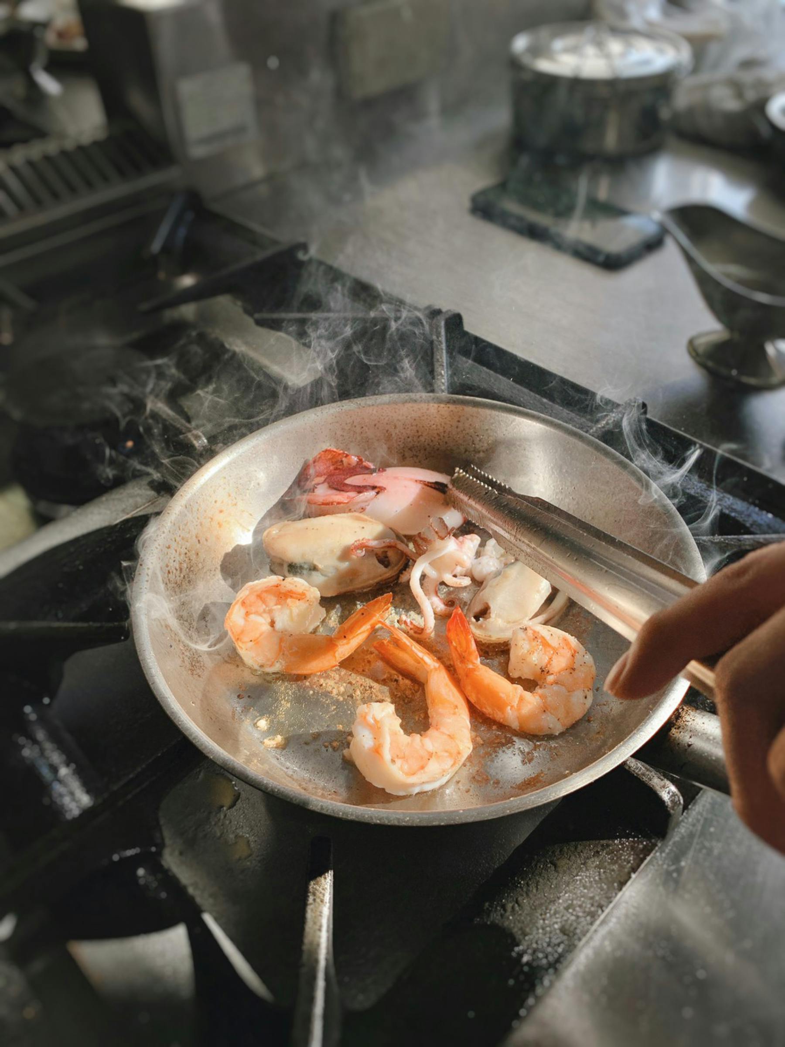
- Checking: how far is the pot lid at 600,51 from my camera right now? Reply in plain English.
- The camera depth at the pot lid at 600,51 is 0.856 m.
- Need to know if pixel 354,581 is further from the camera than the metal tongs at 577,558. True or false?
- true
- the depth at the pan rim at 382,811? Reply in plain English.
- The pan rim at 382,811 lies at roughly 0.393 m from the camera.
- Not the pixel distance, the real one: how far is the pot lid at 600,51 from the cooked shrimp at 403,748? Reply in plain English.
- The real-world distance between the pot lid at 600,51 and the cooked shrimp at 403,748 is approximately 0.672 m.
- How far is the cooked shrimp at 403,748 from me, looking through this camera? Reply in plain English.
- From the viewpoint of this photo, the cooked shrimp at 403,748 is 0.423 m away.
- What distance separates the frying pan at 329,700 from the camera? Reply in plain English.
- The frying pan at 329,700 appears at a camera distance of 0.483 m.
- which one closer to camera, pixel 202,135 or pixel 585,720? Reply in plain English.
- Between pixel 202,135 and pixel 585,720, the one that comes first in depth is pixel 585,720.
